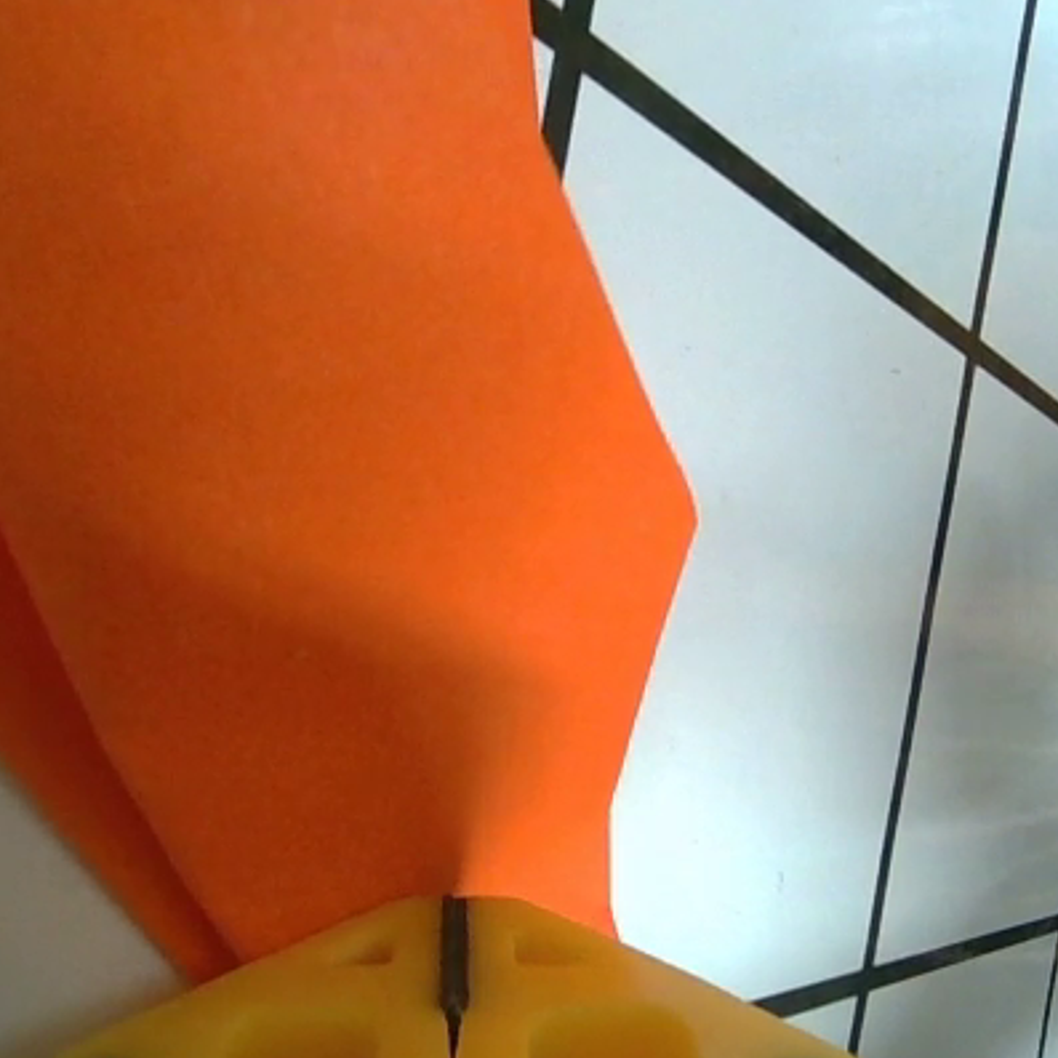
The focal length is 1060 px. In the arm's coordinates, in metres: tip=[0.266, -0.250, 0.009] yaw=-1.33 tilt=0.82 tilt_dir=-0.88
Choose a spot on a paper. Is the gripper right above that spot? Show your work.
Paper: pixel (230, 454)
Going straight down, the gripper lands at: (428, 937)
Gap right in the picture ≈ -0.021 m
Gap up in the picture ≈ 0.044 m
Picture right, in the arm's axes = (cos(yaw), sin(yaw)) = (cos(-1.33), sin(-1.33)) = (0.238, -0.971)
Picture up, in the arm's axes = (-sin(yaw), cos(yaw)) = (0.971, 0.238)
Move = gap right × picture right + gap up × picture up = -0.021 × (0.238, -0.971) + 0.044 × (0.971, 0.238) = (0.038, 0.031) m
Target = tip + move = (0.266, -0.250) + (0.038, 0.031) = (0.304, -0.219) m
Length of the move = √(0.038² + 0.031²) = 0.049 m
Lined up (within 0.02 m)? 0.049 ≥ 0.02, so no
